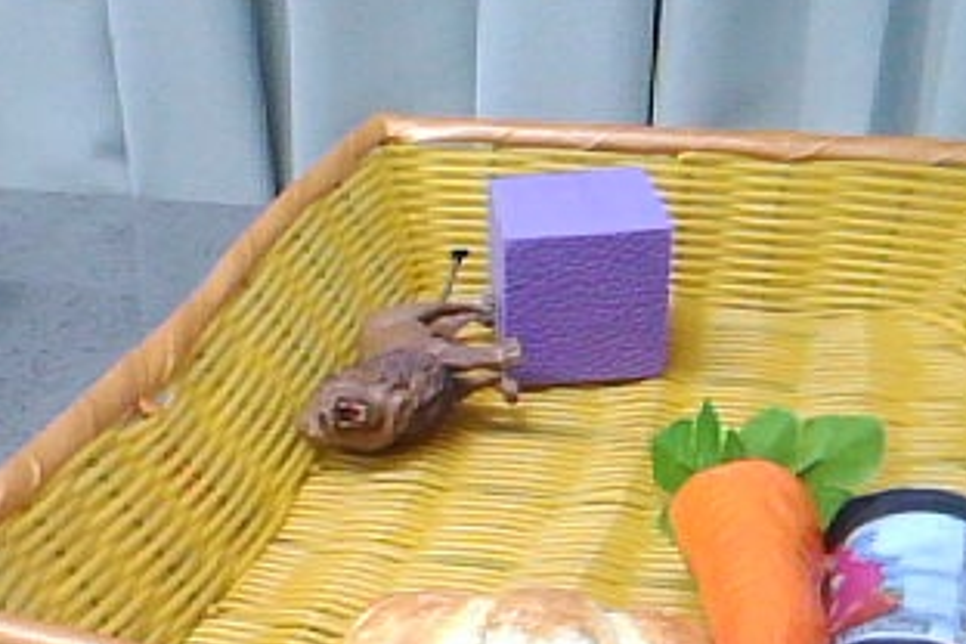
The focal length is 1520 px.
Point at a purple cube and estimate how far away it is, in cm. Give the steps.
Position in the image: (577, 277)
Endpoints: (582, 171), (582, 382)
Span in the image = 382 - 171 = 211 px
Real span: about 8.1 cm
Distance from the camera = focal length * real span / span in the image = 1520 * 8.1 / 211 = 58.4 cm
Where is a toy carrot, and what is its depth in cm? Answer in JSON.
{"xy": [766, 571], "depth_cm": 35.6}
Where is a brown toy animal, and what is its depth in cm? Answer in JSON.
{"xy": [391, 379], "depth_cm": 51.6}
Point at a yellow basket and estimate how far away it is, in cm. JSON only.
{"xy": [128, 425], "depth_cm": 45.7}
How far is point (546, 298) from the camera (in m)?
0.55
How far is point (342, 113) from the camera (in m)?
0.79
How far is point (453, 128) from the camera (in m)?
0.63
